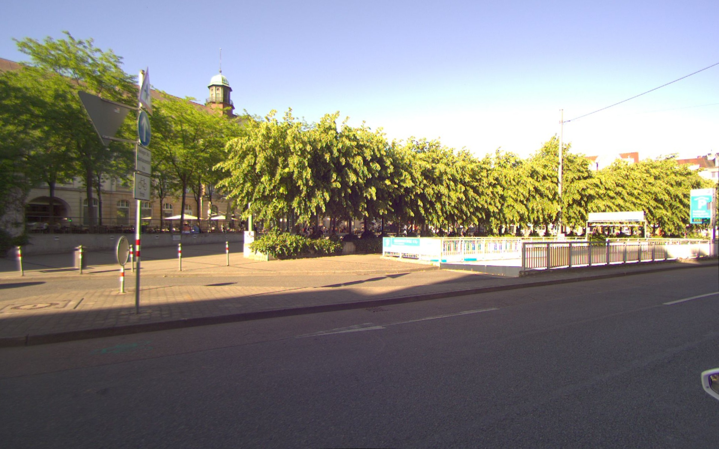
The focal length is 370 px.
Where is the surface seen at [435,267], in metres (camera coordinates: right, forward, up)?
(2.90, 14.52, -1.54)

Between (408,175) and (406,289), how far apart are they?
15.2 metres

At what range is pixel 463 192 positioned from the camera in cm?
2647

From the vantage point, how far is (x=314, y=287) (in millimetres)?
8758

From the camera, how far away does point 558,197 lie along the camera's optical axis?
29.4 metres

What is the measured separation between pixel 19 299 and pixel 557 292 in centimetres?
1147

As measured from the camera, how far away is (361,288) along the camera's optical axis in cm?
894

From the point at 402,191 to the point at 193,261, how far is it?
13.5 m

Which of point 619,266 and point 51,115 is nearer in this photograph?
point 619,266

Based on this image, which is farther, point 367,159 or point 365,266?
point 367,159

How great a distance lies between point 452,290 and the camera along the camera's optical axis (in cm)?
943

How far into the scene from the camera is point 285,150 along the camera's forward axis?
17624mm

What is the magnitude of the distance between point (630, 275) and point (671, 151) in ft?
97.6

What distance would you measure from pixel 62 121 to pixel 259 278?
64.2ft

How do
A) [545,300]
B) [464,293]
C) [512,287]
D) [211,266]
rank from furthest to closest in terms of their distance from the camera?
[211,266]
[512,287]
[464,293]
[545,300]

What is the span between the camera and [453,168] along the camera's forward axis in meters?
25.3

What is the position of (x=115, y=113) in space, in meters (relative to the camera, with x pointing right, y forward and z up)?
(-4.10, 6.11, 1.82)

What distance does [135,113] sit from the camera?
6.19 meters

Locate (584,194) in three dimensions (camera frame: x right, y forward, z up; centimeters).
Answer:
(1803, 2988, 254)

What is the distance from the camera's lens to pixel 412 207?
2513 cm

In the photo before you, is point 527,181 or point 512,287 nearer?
point 512,287

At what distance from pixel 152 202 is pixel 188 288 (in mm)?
2688

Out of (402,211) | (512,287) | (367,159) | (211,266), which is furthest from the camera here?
(402,211)
